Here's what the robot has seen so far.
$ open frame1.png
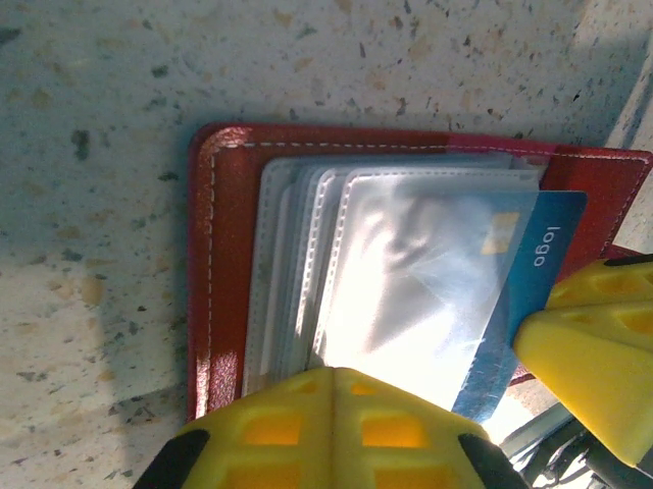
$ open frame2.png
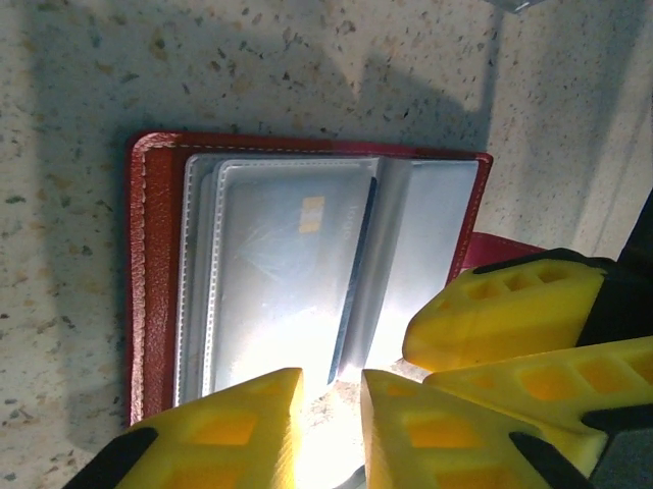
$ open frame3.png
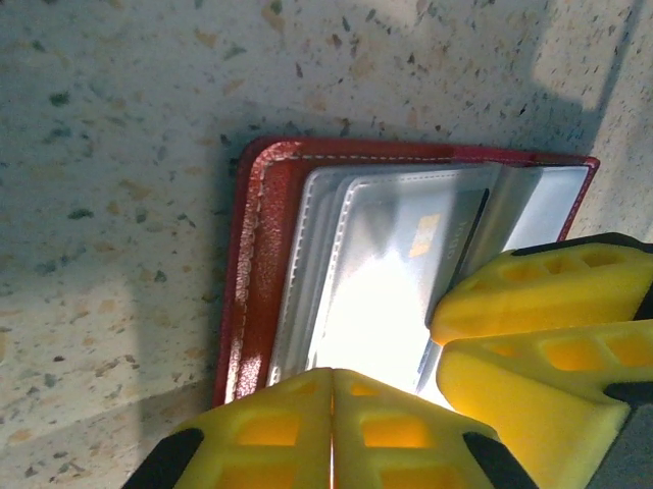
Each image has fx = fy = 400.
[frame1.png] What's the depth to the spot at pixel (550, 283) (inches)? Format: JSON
{"result_in": 4.5}
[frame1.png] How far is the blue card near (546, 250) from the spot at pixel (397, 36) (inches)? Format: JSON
{"result_in": 2.7}
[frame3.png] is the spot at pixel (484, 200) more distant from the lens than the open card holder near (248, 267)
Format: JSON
{"result": true}
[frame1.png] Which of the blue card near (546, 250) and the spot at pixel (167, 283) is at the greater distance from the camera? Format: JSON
{"result": "blue card near (546, 250)"}
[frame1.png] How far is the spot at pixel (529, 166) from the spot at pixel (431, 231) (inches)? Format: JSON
{"result_in": 1.4}
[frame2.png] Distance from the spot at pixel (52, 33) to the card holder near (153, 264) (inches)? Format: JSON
{"result_in": 1.9}
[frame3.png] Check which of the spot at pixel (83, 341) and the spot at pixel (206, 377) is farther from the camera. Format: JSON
{"result": "spot at pixel (206, 377)"}
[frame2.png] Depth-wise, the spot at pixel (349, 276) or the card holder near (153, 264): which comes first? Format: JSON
{"result": "card holder near (153, 264)"}
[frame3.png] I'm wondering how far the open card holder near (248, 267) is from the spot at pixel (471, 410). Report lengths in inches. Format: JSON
{"result_in": 2.6}
